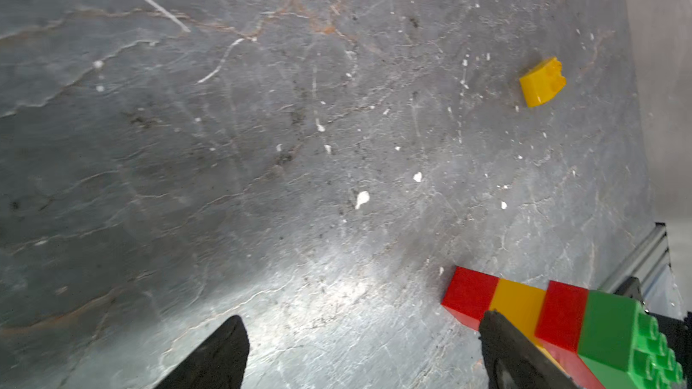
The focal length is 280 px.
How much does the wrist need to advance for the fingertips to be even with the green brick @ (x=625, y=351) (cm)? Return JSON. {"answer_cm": 1.5}
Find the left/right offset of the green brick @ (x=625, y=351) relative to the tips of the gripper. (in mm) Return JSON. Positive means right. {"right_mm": 113}
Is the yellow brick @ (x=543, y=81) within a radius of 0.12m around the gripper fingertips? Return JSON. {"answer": false}
